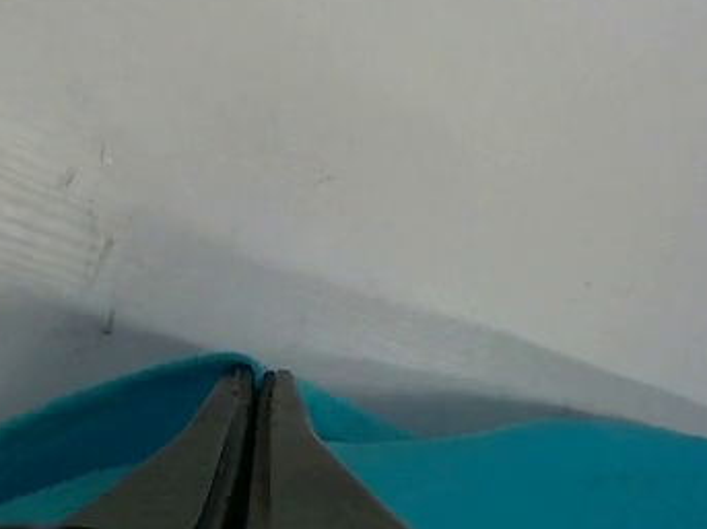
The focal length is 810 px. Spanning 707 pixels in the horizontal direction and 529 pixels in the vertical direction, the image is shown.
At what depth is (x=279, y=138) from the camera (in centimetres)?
25.9

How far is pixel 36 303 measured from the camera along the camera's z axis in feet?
0.724

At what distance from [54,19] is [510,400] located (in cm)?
20.9

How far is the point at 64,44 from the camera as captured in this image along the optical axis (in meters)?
0.223

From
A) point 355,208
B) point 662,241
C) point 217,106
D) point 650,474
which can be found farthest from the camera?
point 662,241

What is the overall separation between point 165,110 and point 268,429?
0.507 ft

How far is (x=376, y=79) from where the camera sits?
0.277 meters

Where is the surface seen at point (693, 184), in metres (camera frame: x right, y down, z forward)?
(0.148, -0.035, 0.366)

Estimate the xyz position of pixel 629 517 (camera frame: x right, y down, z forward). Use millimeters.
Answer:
(110, 101, 328)

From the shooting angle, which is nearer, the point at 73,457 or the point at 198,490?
the point at 198,490

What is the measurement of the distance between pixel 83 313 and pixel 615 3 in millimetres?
243

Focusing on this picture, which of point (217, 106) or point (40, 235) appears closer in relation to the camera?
point (40, 235)

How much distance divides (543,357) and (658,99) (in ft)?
0.400

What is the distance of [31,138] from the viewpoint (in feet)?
0.719

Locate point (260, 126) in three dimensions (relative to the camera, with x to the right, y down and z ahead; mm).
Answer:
(-29, -43, 255)

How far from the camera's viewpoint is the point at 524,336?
317mm

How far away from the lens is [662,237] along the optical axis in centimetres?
35.7

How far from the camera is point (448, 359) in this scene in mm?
298

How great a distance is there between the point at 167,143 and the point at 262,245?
0.044 metres

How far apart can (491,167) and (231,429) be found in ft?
0.711

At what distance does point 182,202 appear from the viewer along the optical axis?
0.797 feet

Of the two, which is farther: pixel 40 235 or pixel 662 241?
pixel 662 241

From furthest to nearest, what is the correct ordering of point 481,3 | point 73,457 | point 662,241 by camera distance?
point 662,241 > point 481,3 > point 73,457
